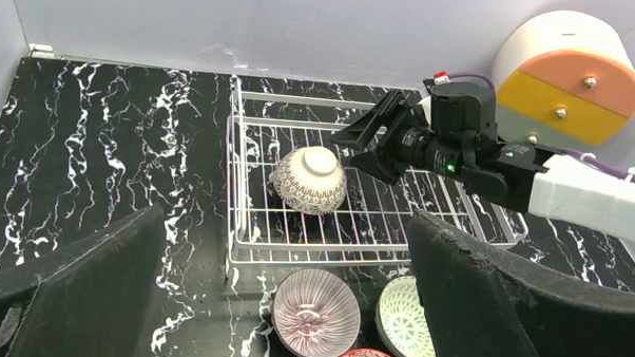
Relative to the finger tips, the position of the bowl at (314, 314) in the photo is lower.
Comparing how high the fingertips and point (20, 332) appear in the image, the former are higher.
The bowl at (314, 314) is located 43.6 centimetres from the end effector's fingertips.
